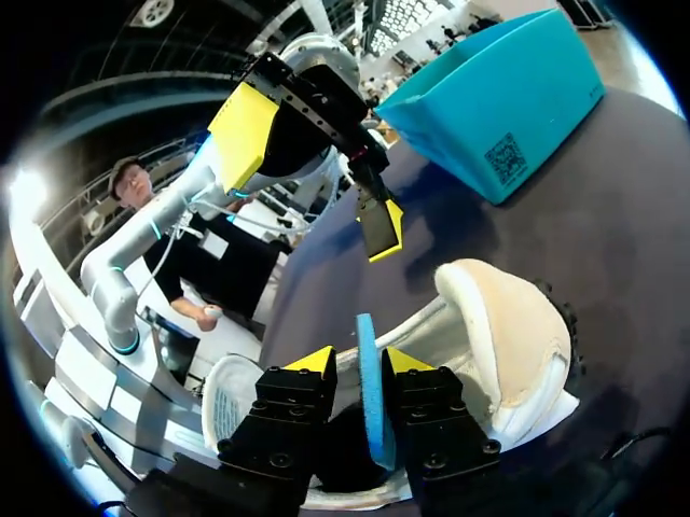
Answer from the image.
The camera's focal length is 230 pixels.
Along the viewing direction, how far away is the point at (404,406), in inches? Looks like 2.7 in.
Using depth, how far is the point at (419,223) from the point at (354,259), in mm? approx 155 mm
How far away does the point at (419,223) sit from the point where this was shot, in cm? 32.0 cm from the camera.
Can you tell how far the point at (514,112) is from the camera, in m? The depth is 0.144 m.
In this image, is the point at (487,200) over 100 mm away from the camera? Yes.
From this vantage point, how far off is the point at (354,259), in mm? Its depth is about 429 mm.
